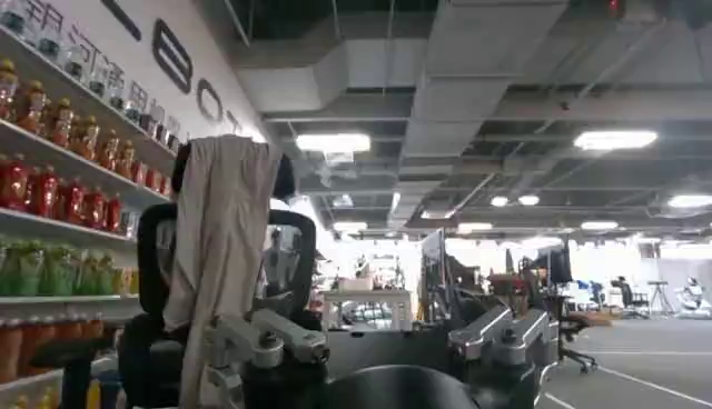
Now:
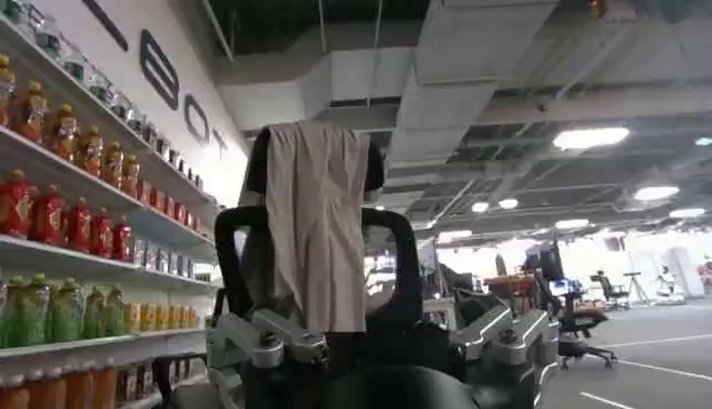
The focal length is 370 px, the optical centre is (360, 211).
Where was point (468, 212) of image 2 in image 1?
[488, 206]
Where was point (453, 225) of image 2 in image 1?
[472, 216]
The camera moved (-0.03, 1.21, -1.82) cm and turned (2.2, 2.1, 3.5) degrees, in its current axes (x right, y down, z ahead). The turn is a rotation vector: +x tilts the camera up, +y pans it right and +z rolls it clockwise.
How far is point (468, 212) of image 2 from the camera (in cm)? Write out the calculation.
Match in image 1: (488, 206)
Lens distortion: small
Corrected for the turn = (488, 206) rotated by (-2.2, -2.1, -3.5) degrees = (473, 213)
Shift in x = 473 - 468 = 5 px, too small to triangulate
Depth by eye ~ 280.8 cm
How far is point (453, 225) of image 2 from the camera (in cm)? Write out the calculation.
Match in image 1: (472, 216)
Lens distortion: small
Corrected for the turn = (472, 216) rotated by (-2.2, -2.1, -3.5) degrees = (458, 224)
Shift in x = 458 - 453 = 5 px, too small to triangulate
Depth by eye ~ 278.5 cm
